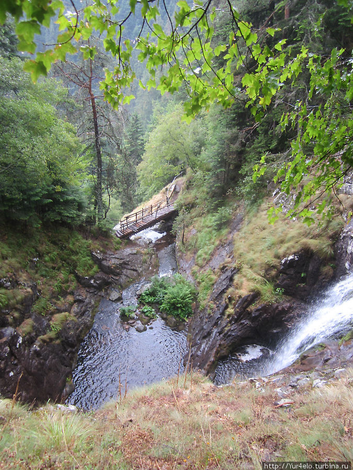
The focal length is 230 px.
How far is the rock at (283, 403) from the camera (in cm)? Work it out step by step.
Endpoints: (274, 404), (293, 401)
True size ~ 34.6 cm
Size in the image = sqrt((293 - 274)**2 + (404 - 401)**2) = 19 px
Distance = focal length * true size / size in the image = 230 * 34.6 / 19 = 418.8 cm
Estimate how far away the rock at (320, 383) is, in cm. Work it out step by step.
Endpoints: (313, 382), (326, 383)
True size ~ 26.4 cm
Size in the image = sqrt((326 - 313)**2 + (383 - 382)**2) = 13 px
Distance = focal length * true size / size in the image = 230 * 26.4 / 13 = 467.1 cm
